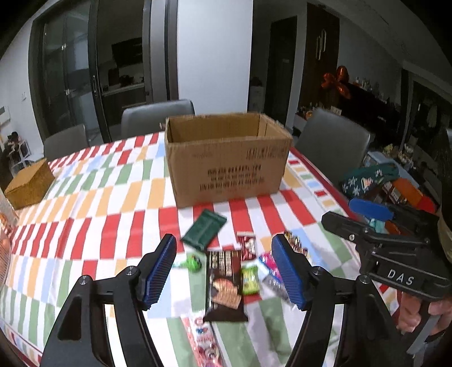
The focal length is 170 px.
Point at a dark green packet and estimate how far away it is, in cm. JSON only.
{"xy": [204, 229], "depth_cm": 30.7}
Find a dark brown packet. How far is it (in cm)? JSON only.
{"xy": [224, 283], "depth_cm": 22.8}
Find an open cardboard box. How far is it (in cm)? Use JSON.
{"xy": [228, 161], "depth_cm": 29.7}
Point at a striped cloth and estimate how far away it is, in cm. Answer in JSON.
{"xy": [93, 203], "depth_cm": 35.2}
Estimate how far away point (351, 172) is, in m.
0.59
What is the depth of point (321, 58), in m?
1.64
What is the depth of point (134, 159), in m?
0.51
